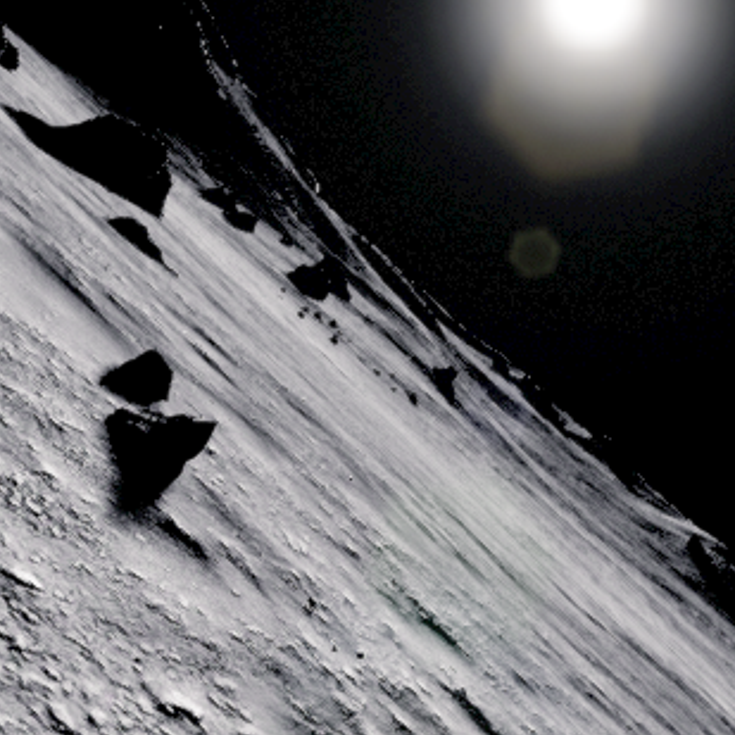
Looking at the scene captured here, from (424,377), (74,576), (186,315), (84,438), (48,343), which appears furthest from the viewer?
(424,377)

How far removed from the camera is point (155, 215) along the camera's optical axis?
15.7 meters

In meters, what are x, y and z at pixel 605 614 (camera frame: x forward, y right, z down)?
(18.00, 5.82, 5.98)

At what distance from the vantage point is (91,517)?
299 cm

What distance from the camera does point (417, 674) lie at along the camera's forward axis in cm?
438

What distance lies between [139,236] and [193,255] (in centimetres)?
480

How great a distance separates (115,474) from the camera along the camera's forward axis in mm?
3483

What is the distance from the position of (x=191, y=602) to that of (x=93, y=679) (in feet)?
2.62

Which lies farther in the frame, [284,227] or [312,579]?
[284,227]

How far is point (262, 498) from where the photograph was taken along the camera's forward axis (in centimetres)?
494

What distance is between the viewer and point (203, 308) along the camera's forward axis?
1013 cm

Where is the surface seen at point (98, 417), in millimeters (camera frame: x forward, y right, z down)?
(3904, -1202, 220)

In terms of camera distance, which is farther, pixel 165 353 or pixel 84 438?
pixel 165 353

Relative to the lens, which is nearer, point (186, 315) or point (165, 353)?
point (165, 353)

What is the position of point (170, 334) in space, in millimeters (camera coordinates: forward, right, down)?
(7037, -1619, -307)

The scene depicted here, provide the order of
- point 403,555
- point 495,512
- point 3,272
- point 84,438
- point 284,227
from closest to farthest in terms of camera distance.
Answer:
point 84,438, point 3,272, point 403,555, point 495,512, point 284,227

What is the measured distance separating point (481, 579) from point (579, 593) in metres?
9.32

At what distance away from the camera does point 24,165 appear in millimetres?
8579

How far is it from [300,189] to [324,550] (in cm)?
6978

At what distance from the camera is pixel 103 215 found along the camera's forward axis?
10.1 meters

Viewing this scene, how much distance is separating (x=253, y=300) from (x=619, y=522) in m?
68.7

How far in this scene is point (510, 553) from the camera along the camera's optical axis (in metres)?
14.1

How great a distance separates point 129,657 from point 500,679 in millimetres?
4155
